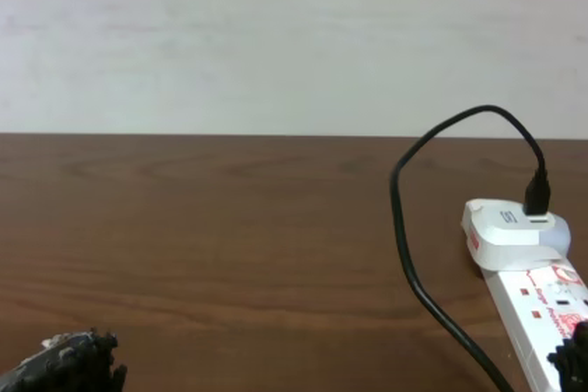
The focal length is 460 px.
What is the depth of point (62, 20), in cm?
55.7
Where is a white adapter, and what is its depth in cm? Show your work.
Position in the image: (518, 244)
Opposite edges: (501, 316), (581, 281)
Span in pixels = sqrt((581 - 501)**2 + (316 - 281)**2) = 87 px
Physical span ~ 6.6 cm
Distance = focal length * physical span / span in pixels = 460 * 6.6 / 87 = 34.9 cm
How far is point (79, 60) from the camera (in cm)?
58.2
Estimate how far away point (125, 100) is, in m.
0.609
